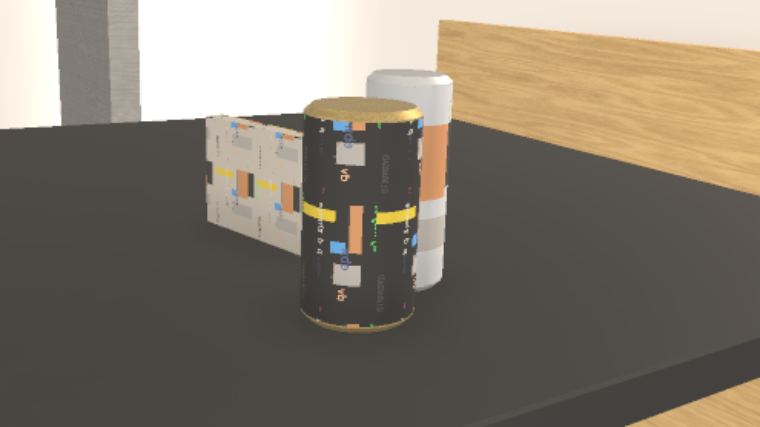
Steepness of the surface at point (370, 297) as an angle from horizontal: 90°
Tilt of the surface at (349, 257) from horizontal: 90°
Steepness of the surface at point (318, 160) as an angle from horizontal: 90°
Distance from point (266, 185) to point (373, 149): 7 in
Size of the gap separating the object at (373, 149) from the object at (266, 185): 3 in
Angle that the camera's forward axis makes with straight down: 75°
